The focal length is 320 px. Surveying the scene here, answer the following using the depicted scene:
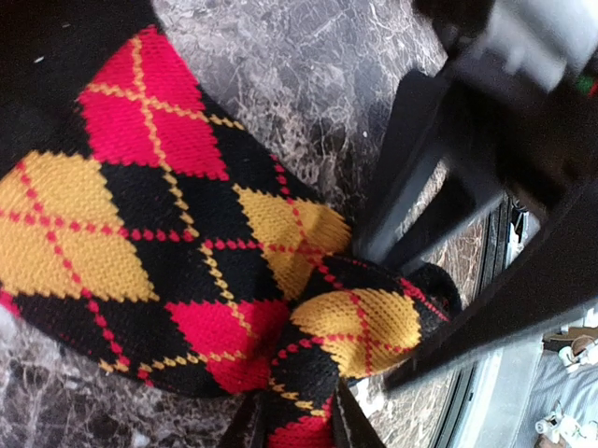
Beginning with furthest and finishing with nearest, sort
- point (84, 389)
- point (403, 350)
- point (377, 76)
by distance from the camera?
point (377, 76) > point (403, 350) > point (84, 389)

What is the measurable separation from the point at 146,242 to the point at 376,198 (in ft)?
0.22

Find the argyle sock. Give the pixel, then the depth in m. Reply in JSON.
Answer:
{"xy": [187, 261], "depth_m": 0.079}

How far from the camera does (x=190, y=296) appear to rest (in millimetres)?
79

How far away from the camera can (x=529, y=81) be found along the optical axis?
2.41 inches

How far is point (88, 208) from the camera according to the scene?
0.06 m

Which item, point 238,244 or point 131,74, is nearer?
point 131,74

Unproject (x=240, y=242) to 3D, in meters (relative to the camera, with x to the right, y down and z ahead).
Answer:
(-0.014, 0.005, 0.089)

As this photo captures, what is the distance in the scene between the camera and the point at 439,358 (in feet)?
0.23

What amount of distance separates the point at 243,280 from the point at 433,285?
6.8cm

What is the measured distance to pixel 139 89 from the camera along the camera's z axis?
70 millimetres

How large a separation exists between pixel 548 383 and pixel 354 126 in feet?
3.69

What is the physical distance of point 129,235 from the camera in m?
0.07

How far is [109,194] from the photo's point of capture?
6.6cm

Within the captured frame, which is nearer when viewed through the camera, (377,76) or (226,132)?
(226,132)

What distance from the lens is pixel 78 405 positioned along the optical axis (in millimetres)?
61

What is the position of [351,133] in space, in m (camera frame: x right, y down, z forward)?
(0.025, -0.037, 0.123)

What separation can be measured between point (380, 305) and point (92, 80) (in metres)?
0.10
